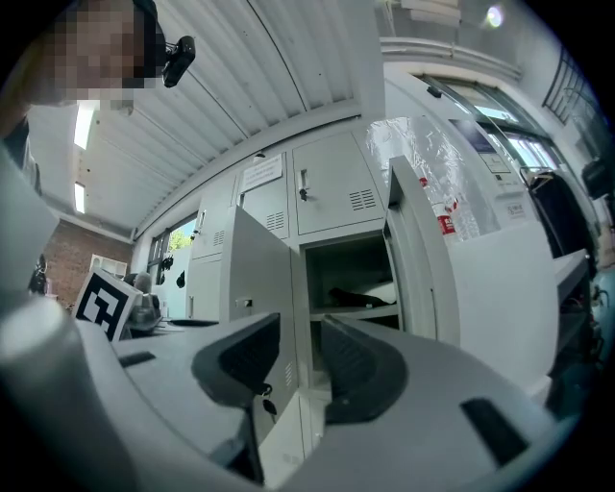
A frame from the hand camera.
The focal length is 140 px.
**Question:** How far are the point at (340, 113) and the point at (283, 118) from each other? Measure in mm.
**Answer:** They're about 582 millimetres apart.

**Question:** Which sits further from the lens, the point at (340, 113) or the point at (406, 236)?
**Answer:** The point at (340, 113) is further.

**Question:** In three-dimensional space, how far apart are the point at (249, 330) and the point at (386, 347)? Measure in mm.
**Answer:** I'd say 70 millimetres.

